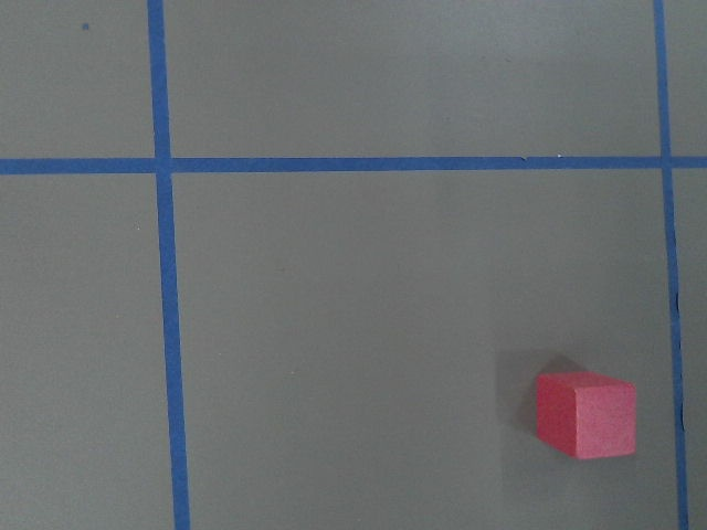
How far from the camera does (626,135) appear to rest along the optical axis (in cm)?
42.2

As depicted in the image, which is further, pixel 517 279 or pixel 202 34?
pixel 517 279

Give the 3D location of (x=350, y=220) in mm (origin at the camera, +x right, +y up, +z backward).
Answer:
(-2, 34, -372)

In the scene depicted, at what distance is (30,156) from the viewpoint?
0.328 meters

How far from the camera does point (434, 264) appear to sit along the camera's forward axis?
38.6 cm

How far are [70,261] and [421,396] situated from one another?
0.261 metres

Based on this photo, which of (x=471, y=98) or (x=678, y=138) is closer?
(x=471, y=98)

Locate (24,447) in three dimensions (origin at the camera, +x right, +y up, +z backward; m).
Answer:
(-0.211, -0.116, -0.327)

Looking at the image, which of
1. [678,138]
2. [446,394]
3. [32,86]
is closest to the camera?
[32,86]

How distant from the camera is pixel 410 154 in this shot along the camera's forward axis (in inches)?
15.04

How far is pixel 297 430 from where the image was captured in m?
0.364

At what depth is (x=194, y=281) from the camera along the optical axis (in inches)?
13.76

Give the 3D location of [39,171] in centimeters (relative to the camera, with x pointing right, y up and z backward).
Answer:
(-20.2, 6.2, -32.9)

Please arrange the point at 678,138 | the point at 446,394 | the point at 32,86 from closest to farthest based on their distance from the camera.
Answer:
the point at 32,86
the point at 446,394
the point at 678,138

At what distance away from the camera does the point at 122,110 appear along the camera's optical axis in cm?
33.9

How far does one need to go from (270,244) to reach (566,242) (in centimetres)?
23.4

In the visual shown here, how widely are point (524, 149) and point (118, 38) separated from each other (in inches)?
11.89

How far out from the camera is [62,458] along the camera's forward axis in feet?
1.089

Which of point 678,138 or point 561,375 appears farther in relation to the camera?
point 678,138

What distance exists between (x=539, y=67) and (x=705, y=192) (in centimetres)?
18.4

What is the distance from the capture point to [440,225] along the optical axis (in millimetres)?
387

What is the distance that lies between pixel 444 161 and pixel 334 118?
89 mm

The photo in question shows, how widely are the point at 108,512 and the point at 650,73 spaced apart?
0.530 metres
